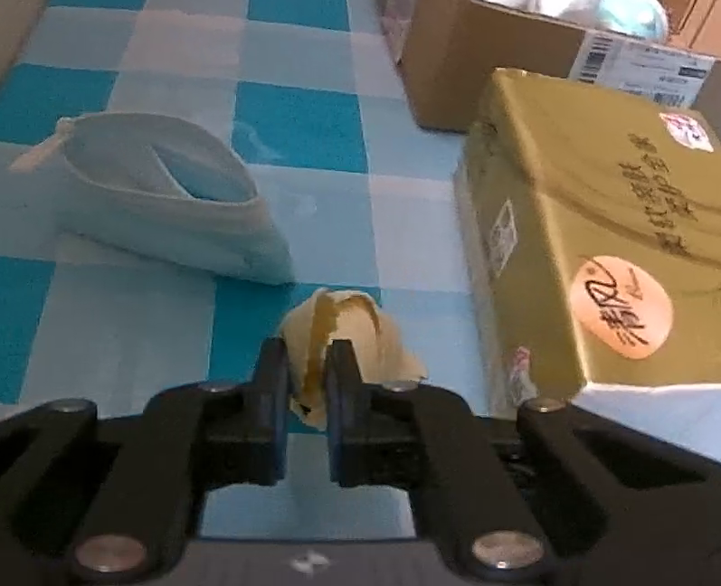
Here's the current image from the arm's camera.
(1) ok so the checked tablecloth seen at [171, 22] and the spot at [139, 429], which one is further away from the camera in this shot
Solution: the checked tablecloth seen at [171, 22]
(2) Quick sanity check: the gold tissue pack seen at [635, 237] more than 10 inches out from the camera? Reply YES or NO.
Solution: NO
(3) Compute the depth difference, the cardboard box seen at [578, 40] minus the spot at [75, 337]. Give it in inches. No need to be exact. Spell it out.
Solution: two inches
